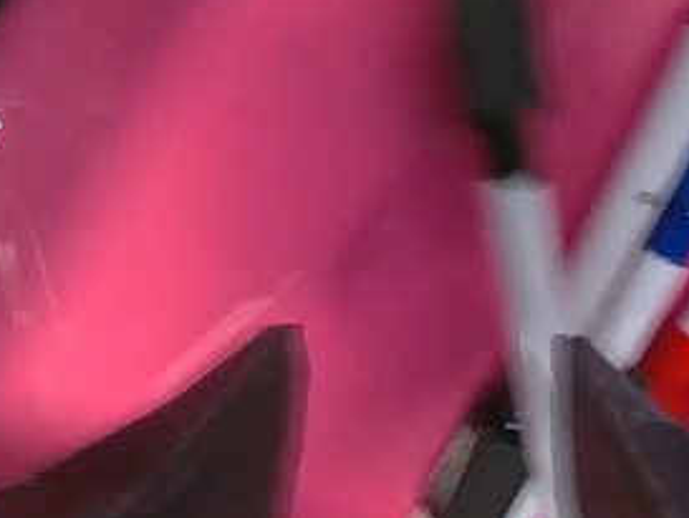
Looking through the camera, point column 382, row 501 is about 18 cm away.
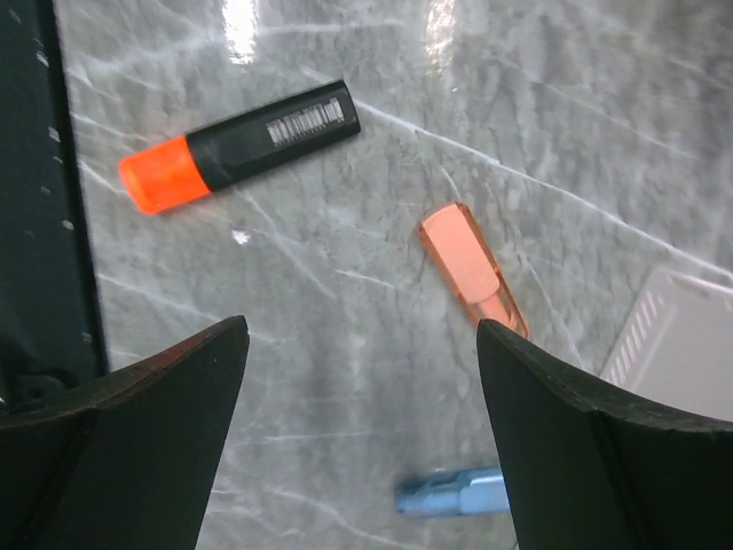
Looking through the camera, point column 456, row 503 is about 25 cm away.
